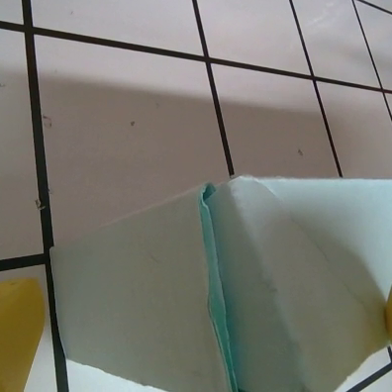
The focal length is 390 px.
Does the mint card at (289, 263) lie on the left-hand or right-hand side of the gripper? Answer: Right.
